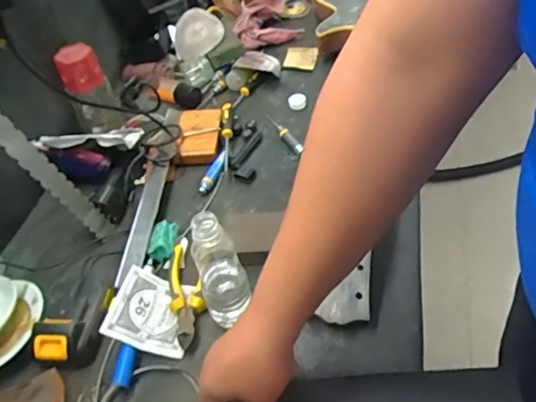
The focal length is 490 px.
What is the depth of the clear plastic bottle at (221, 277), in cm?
55.0
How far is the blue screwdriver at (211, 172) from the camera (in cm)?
78.1
